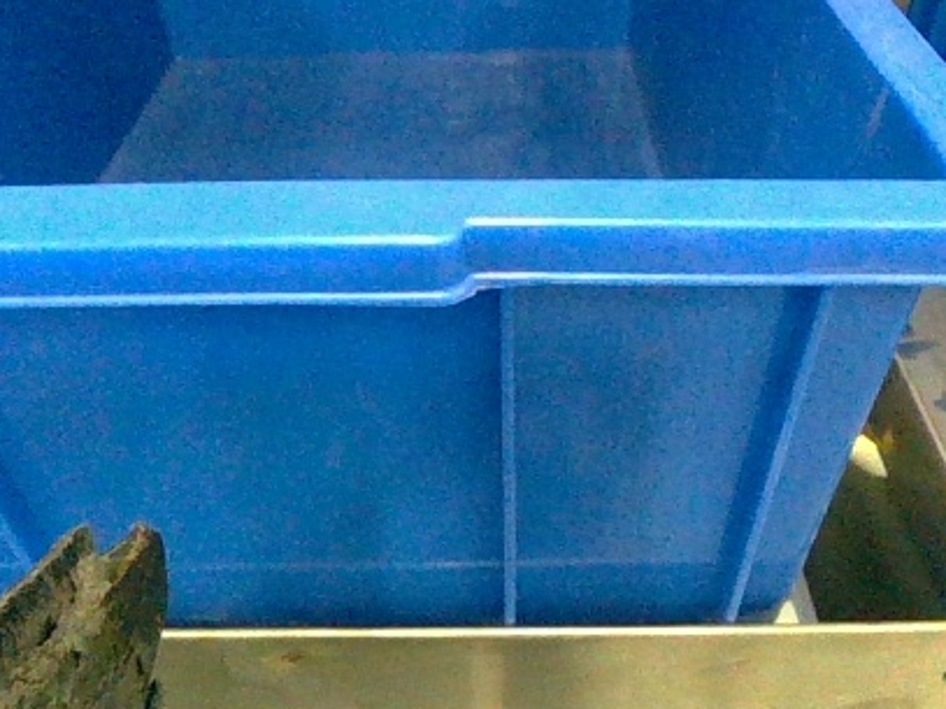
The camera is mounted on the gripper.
How far forward must the end effector still travel before its fingertips come level with the blue bin at (468, 289) (inches)? No need to be exact. Just the number. -> 3
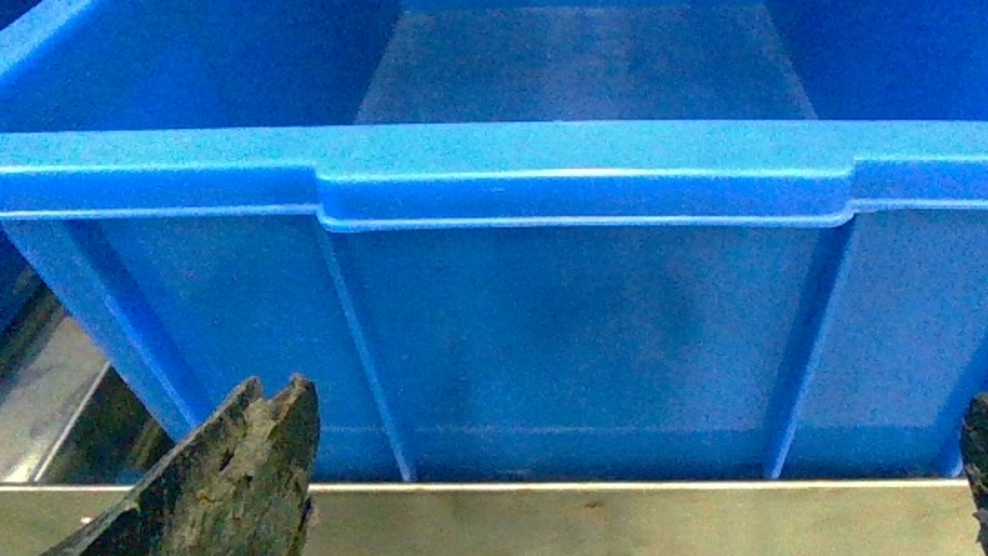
How far forward must the end effector still travel before its fingertips come level with the blue box at (462, 157) (inches)? No need to be exact. Just the number. -> 3
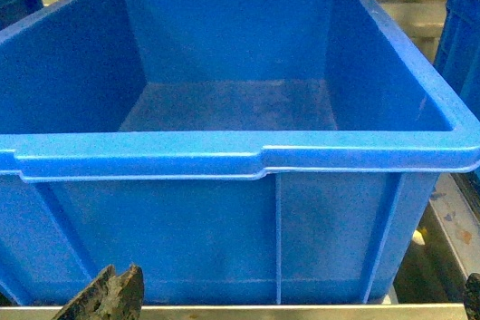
How far forward must the end effector still travel before its fingertips come level with the blue bin at (249, 170) (inches)? No need to be exact. Just the number. -> 3
